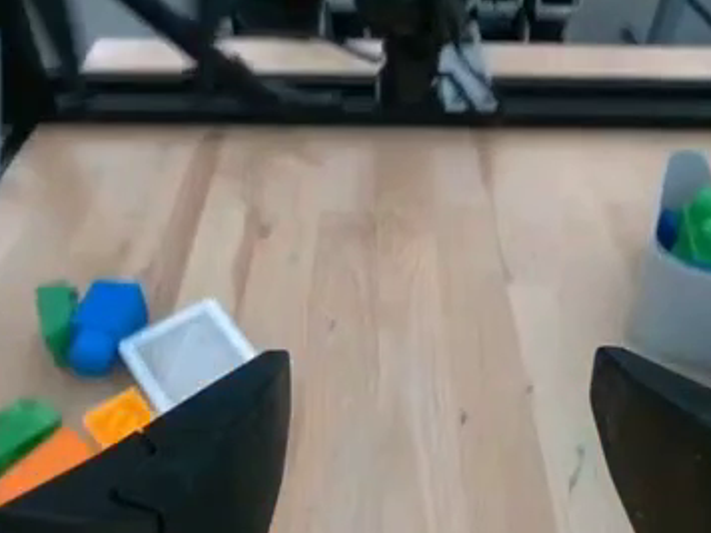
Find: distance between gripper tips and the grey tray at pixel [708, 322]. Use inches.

approx. 13.3 inches

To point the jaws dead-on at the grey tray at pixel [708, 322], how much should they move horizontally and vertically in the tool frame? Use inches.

right by 7.5 inches, then down by 4.5 inches

